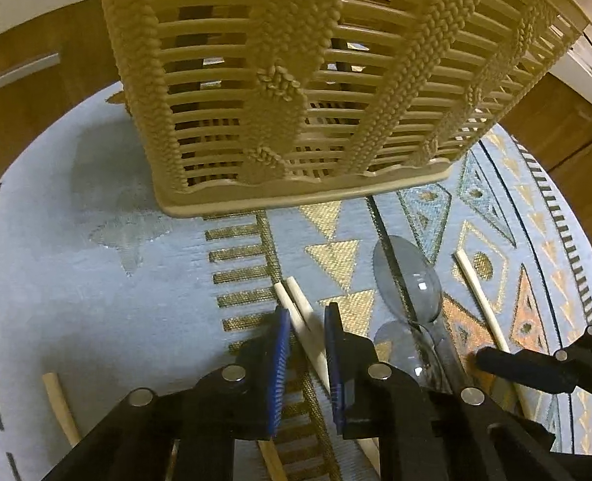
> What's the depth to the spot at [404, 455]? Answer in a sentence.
The z-distance from the camera to the spot at [404, 455] is 49 mm.
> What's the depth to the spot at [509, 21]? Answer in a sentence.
The z-distance from the camera to the spot at [509, 21] is 60 mm.
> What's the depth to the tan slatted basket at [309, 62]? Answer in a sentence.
The z-distance from the camera to the tan slatted basket at [309, 62] is 74 mm.
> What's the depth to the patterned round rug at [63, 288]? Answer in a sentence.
The z-distance from the camera to the patterned round rug at [63, 288] is 112 mm.
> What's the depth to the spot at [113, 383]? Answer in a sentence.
The z-distance from the camera to the spot at [113, 383] is 103 mm.
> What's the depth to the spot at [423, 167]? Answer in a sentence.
The z-distance from the camera to the spot at [423, 167] is 158 mm.
